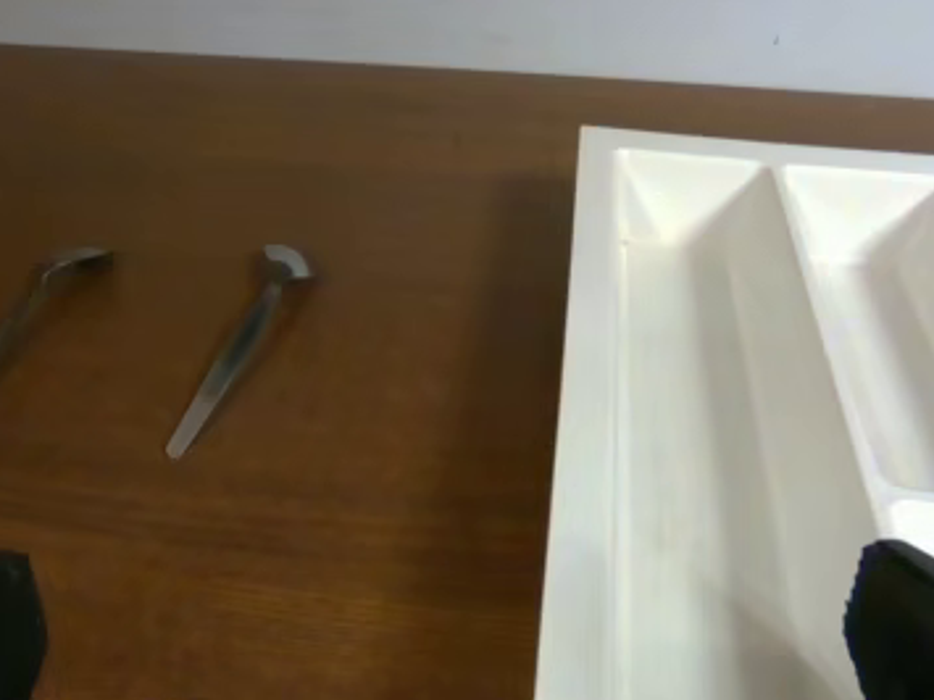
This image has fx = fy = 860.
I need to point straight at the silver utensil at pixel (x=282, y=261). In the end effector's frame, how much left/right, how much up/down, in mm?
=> left 83; down 99
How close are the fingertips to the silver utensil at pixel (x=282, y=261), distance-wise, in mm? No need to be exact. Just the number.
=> 334
